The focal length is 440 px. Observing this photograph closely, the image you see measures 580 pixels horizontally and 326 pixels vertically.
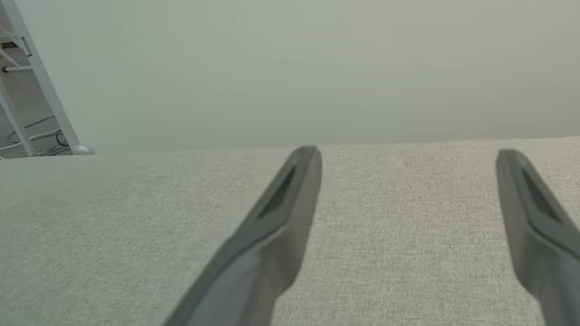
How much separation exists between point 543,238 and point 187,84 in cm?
75.7

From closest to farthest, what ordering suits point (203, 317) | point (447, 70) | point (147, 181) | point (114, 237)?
point (203, 317)
point (114, 237)
point (147, 181)
point (447, 70)

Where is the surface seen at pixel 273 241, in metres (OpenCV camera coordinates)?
(-0.003, 0.014, 0.085)

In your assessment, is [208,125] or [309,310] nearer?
[309,310]

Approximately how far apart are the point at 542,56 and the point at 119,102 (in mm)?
717

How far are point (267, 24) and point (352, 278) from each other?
0.481 m

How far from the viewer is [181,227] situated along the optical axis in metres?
0.393

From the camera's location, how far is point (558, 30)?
0.532 metres

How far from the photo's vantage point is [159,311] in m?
0.316

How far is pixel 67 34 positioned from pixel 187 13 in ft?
0.764

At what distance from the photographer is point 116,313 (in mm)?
324

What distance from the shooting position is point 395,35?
2.017 ft

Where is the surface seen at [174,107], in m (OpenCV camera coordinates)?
(-0.197, -0.098, 0.821)

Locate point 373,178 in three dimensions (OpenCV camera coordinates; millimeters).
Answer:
(75, 15, 400)

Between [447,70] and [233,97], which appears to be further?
[233,97]

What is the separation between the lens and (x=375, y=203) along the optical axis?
0.363 metres

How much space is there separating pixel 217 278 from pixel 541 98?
64.7 cm

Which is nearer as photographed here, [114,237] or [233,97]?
[114,237]

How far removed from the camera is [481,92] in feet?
2.019

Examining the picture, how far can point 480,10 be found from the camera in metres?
0.554

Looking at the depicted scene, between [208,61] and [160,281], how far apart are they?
47.6 cm

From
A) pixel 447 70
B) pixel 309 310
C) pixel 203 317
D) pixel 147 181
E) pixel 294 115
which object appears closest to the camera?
pixel 203 317

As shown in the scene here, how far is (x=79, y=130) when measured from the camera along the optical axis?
93.2 cm
